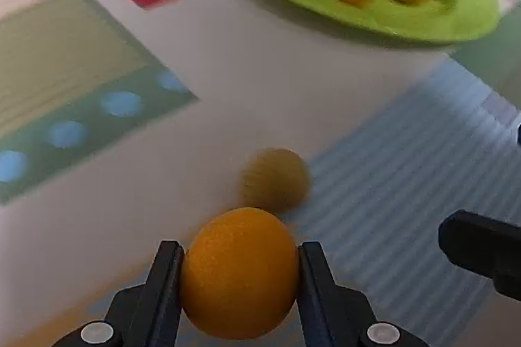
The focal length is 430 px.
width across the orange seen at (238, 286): 30 millimeters
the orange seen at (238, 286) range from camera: 97 millimeters
